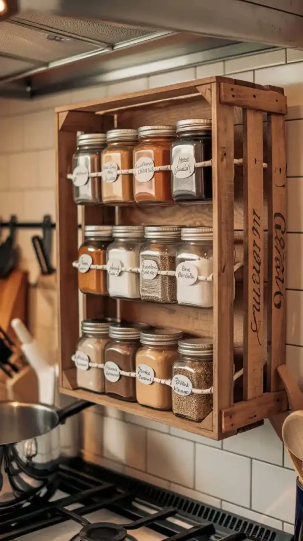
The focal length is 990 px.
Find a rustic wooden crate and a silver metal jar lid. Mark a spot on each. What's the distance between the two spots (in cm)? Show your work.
Rustic wooden crate: at (228, 220), depth: about 130.2 cm
Silver metal jar lid: at (161, 337), depth: about 141.6 cm
Offset across the image: about 18.3 cm
Depth offset = 141.6 - 130.2 = 11.4 cm
Total distance = sqrt(offset across the image^2 + depth offset^2) = sqrt(18.3^2 + 11.4^2) = 21.6 cm
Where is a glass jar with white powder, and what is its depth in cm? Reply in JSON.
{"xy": [195, 267], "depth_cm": 133.3}
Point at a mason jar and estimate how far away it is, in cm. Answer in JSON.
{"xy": [192, 379], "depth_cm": 133.9}
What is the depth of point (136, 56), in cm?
154.6
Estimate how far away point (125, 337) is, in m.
1.471
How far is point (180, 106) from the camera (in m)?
1.487
